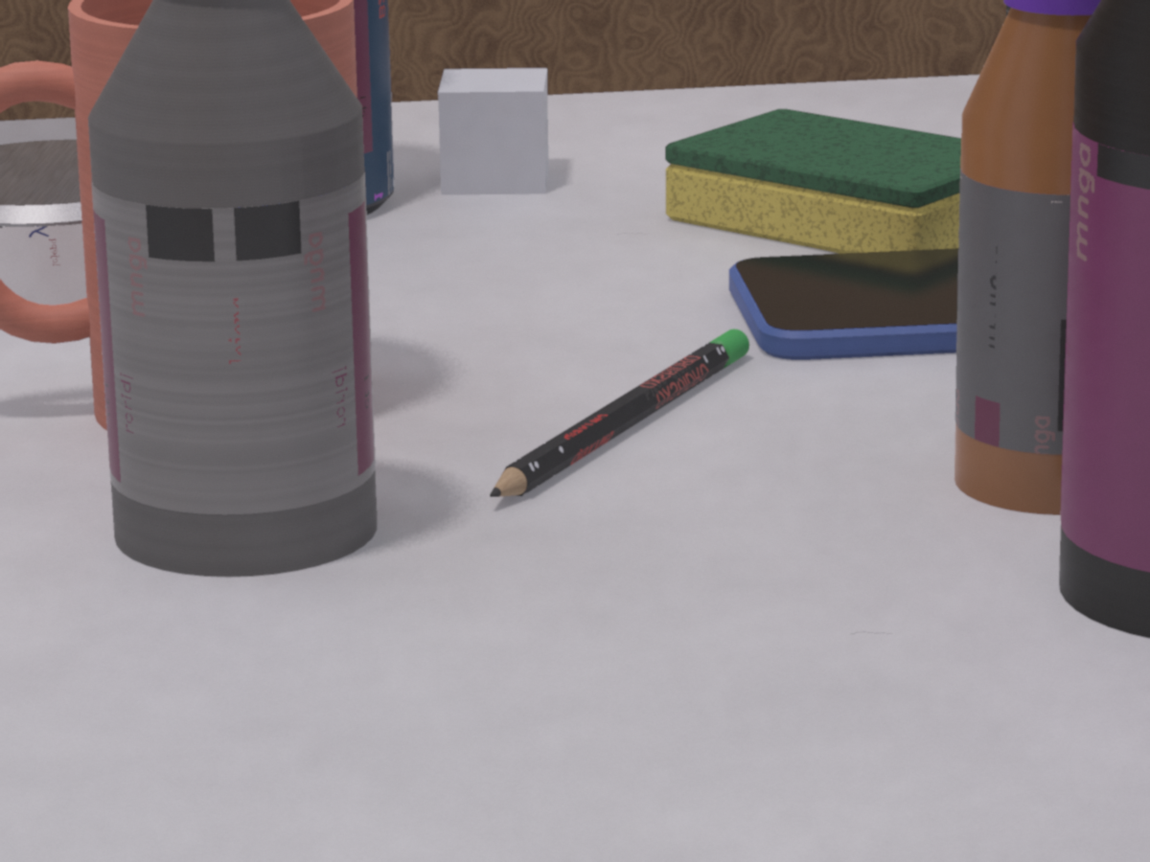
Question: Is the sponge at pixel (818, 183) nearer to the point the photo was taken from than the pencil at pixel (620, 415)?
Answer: no

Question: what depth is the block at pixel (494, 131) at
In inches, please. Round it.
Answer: 42 in

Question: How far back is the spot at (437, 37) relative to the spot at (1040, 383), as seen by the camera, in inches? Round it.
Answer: 27 in

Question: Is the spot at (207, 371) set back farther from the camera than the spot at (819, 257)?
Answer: no

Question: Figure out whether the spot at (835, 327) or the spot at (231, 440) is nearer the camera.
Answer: the spot at (231, 440)

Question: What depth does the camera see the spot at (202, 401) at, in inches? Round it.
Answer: 30 in

